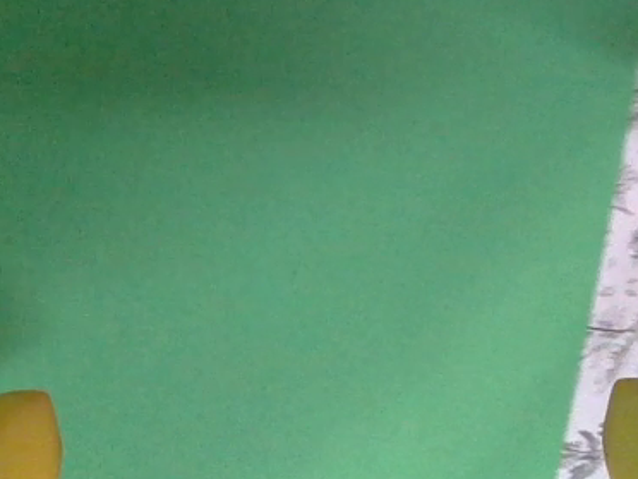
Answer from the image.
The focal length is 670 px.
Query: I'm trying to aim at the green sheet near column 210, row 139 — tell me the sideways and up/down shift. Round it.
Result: 2 centimeters left / 3 centimeters up
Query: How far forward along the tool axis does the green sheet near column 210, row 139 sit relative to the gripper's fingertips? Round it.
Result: 4 centimeters
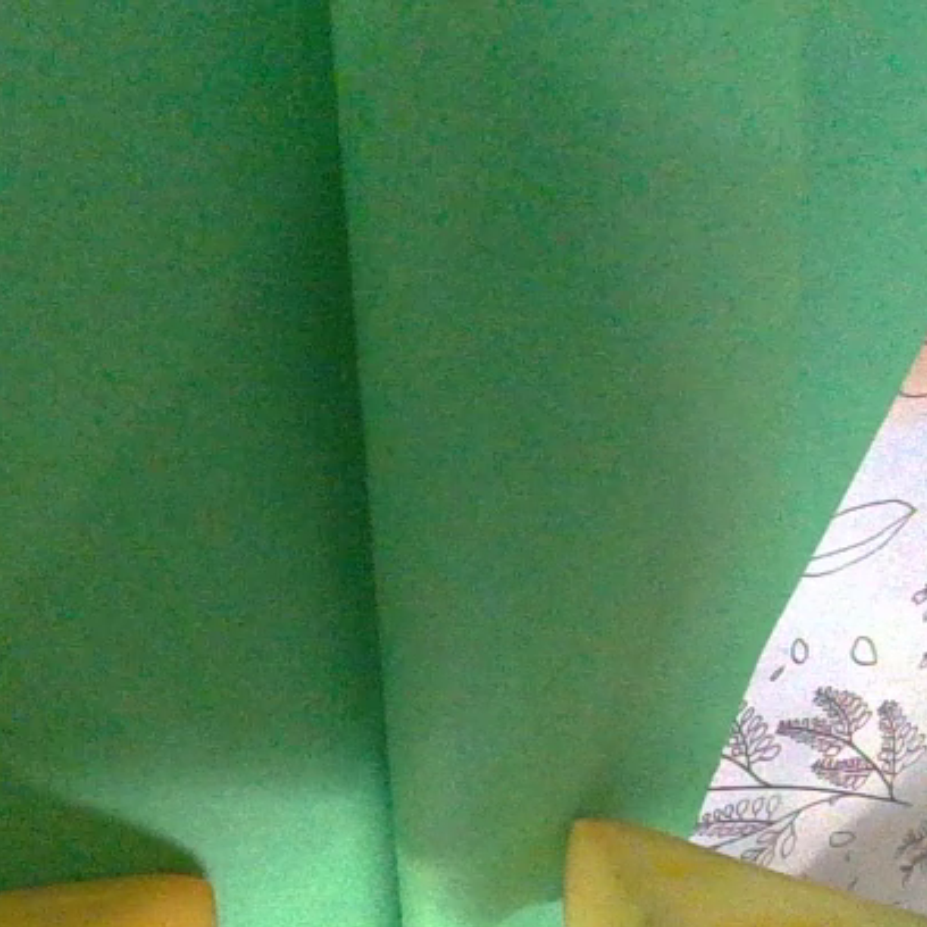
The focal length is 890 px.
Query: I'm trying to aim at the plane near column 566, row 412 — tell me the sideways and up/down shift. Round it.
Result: 2 centimeters right / 5 centimeters up
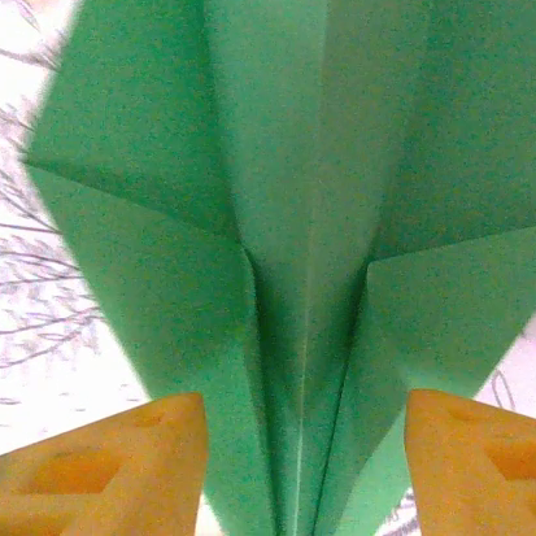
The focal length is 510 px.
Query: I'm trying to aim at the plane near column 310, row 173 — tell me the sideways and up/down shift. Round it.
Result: 0 centimeters right / 4 centimeters up
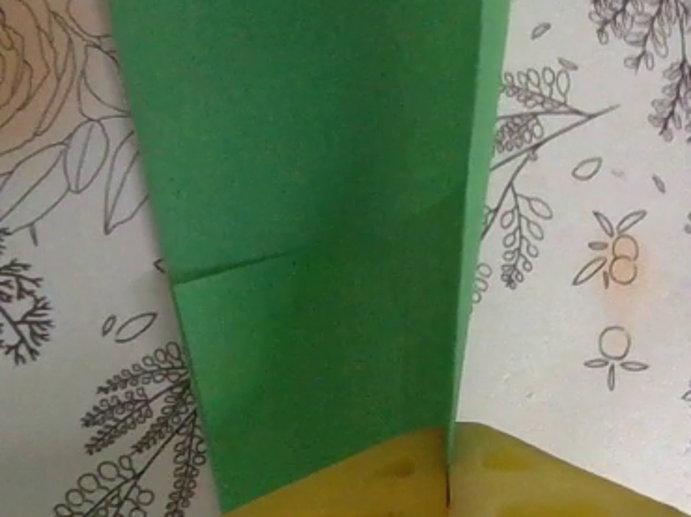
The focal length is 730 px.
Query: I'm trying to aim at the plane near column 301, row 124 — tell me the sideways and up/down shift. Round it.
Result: 2 centimeters left / 3 centimeters up
